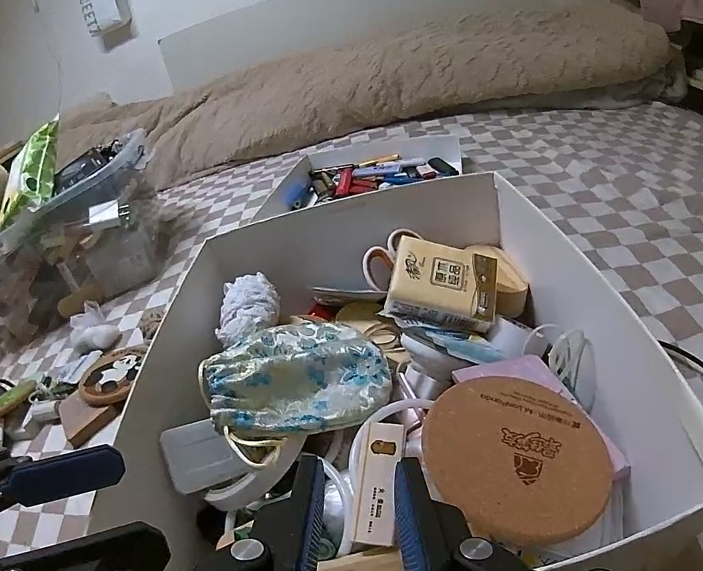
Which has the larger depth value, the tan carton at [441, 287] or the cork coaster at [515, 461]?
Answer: the tan carton
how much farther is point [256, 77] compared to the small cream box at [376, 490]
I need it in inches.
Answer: approx. 33.3 in
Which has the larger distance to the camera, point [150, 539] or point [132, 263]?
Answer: point [132, 263]
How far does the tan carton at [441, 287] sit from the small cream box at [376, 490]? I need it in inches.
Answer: approx. 6.0 in
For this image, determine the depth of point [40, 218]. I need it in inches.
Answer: approx. 19.3 in
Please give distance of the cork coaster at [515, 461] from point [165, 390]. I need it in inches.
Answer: approx. 7.9 in
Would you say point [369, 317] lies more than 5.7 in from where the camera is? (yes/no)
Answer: yes
